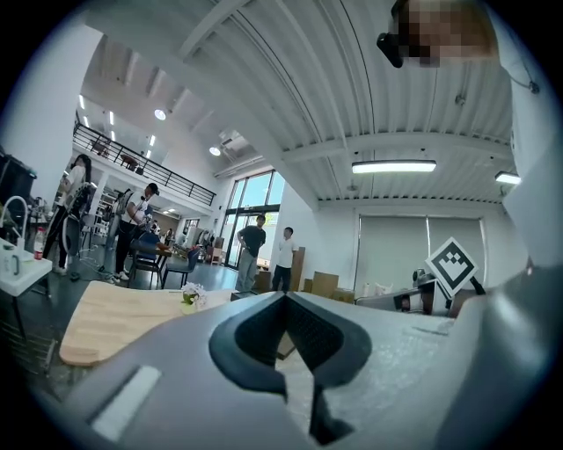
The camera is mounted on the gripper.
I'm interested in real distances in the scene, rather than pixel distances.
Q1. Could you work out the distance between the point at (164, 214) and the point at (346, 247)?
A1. 886 cm

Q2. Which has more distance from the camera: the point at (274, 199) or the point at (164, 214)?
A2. The point at (164, 214)

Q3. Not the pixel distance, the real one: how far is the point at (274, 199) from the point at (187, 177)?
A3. 435 cm

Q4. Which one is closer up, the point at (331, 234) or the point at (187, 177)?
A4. The point at (331, 234)

